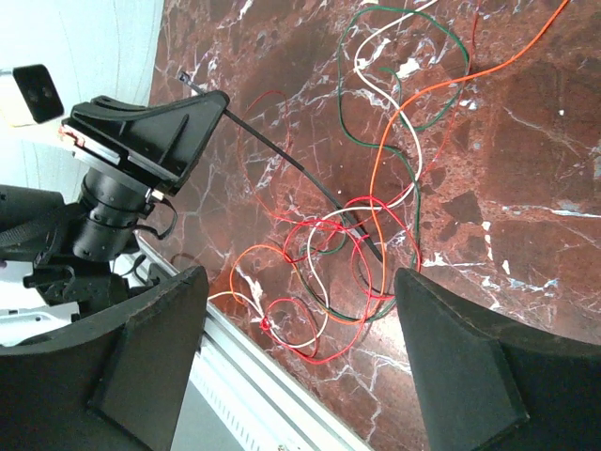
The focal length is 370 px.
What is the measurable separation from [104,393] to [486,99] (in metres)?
0.28

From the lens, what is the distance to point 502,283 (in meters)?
0.25

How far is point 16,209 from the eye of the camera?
0.970 feet

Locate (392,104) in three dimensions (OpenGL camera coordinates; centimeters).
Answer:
(7.8, 10.7, -31.8)

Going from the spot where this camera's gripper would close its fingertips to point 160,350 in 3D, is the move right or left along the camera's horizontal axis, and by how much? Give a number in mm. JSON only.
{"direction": "left", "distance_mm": 33}

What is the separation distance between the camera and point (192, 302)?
0.13 metres

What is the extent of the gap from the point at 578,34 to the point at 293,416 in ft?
1.32

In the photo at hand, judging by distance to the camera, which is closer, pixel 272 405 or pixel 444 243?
pixel 444 243

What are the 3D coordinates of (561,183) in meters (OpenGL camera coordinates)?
(0.161, 0.028, -0.227)

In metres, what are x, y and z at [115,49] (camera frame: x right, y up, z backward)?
(-0.360, 0.343, -0.699)

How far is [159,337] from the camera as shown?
9.8cm

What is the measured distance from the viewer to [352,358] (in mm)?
339

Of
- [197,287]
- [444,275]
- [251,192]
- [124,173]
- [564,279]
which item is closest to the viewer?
[197,287]

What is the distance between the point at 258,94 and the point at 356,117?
0.17m

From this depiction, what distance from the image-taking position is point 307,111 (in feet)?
1.29

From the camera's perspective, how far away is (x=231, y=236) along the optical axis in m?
0.49

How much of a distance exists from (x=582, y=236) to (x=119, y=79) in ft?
2.58

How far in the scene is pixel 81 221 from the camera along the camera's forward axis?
33.5cm

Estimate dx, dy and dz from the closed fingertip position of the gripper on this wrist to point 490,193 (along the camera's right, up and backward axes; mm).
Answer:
(138, 43, -109)

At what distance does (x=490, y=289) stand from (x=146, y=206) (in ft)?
0.99

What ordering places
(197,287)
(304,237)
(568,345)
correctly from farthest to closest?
(304,237)
(197,287)
(568,345)

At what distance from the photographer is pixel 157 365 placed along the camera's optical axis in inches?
3.81

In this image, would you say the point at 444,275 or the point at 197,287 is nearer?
the point at 197,287

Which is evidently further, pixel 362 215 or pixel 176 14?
pixel 176 14

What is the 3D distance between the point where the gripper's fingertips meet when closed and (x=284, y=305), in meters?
0.27

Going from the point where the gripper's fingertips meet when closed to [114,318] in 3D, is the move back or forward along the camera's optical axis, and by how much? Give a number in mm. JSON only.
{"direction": "back", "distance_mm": 61}

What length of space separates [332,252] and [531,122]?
195 millimetres
